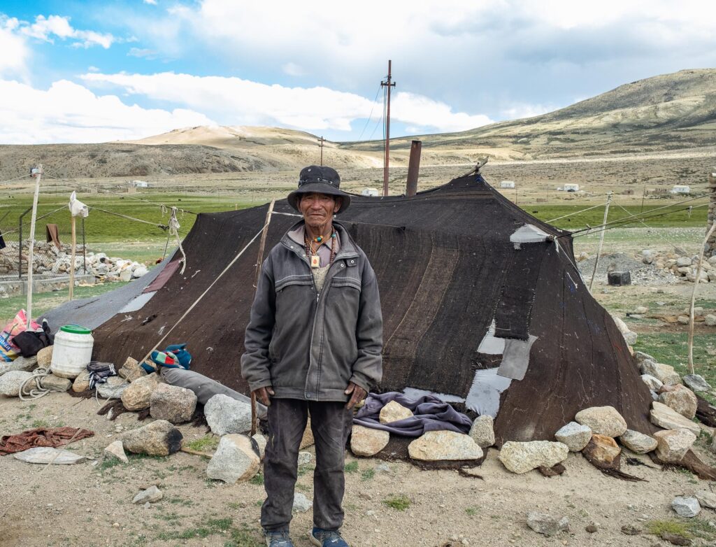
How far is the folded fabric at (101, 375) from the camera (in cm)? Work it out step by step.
Edge pixels: (87, 370), (116, 371)
True size ≈ 29.7 cm
Apparent size = √((116 − 87)² + (371 − 370)²) = 29 px
Focal length ≈ 650 px
Distance from the camera = focal length × true size ÷ apparent size = 650 × 29.7 ÷ 29 = 665.7 cm
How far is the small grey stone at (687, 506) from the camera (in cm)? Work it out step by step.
Edge pixels: (671, 506), (700, 506)
True size ≈ 19.3 cm
Apparent size = 700 − 671 = 29 px
Distance from the camera = focal length × true size ÷ apparent size = 650 × 19.3 ÷ 29 = 432.6 cm
